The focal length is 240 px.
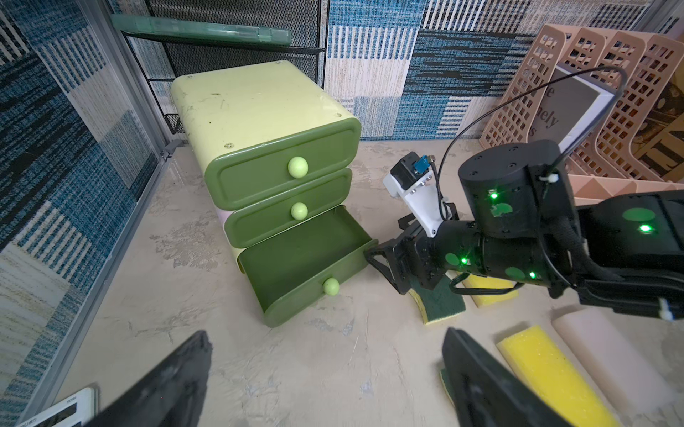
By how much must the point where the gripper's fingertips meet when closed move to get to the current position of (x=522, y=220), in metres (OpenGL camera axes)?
(0.153, 0.041, -0.097)

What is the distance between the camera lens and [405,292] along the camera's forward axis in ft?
1.00

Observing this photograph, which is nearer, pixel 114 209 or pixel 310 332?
pixel 310 332

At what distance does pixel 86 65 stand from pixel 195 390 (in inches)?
23.11

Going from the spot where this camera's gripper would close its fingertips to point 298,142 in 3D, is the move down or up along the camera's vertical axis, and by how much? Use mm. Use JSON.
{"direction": "up", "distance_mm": 120}

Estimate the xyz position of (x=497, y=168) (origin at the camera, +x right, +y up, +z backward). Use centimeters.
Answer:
(13.6, 3.0, -19.5)

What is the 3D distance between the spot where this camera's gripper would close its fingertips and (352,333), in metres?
0.28

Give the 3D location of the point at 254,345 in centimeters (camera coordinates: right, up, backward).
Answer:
(-10.5, -17.9, -33.1)

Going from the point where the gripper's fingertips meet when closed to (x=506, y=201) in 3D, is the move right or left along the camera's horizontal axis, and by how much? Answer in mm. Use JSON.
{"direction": "right", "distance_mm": 140}

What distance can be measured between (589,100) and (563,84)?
0.06 metres

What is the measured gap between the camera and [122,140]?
497 mm

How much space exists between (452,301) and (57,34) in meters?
0.72

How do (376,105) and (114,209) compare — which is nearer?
(114,209)

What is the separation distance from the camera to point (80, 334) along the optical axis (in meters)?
0.33

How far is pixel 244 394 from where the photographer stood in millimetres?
296

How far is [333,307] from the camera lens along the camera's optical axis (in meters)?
0.37

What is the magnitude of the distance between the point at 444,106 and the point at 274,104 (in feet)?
1.76

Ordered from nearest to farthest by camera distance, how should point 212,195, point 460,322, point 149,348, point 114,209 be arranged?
point 212,195, point 149,348, point 460,322, point 114,209

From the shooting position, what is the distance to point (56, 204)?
360mm

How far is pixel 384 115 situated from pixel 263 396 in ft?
2.08

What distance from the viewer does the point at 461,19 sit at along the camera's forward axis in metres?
0.53

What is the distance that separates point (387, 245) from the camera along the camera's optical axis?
0.30 m

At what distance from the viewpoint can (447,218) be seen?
0.30 m

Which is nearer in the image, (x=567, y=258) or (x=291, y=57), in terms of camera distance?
(x=567, y=258)

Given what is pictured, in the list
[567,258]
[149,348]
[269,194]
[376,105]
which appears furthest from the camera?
[376,105]

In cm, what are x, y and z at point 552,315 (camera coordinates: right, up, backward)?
(35.4, -16.2, -38.2)

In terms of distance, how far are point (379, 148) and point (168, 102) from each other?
1.779 ft
